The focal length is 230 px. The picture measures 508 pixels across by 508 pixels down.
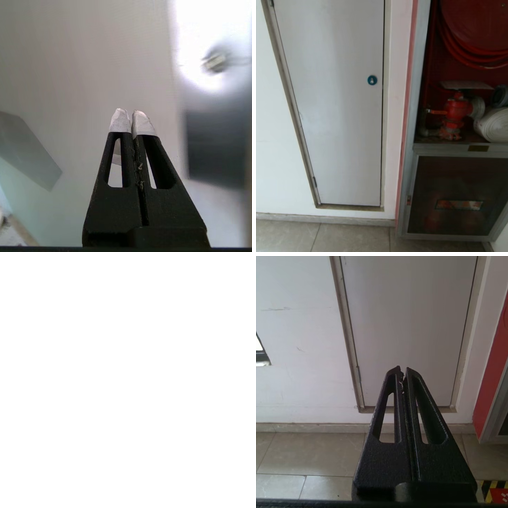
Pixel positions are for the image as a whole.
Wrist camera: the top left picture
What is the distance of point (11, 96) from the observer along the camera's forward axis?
374mm

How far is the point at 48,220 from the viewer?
1.682 ft

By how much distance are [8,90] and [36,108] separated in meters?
0.067

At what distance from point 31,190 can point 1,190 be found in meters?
0.146

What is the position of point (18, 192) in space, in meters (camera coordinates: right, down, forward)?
(-0.262, 0.160, 0.530)

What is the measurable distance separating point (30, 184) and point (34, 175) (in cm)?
4.1

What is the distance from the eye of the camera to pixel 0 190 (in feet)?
1.881

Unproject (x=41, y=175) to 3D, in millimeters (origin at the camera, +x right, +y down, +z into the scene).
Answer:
(-168, 98, 438)

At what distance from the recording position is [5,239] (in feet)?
1.958

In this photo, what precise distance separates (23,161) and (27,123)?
0.114 m

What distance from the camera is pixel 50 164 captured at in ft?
1.326

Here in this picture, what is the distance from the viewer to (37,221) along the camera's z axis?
546 mm

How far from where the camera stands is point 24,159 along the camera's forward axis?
44.7 centimetres

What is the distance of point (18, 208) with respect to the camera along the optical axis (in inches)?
22.46

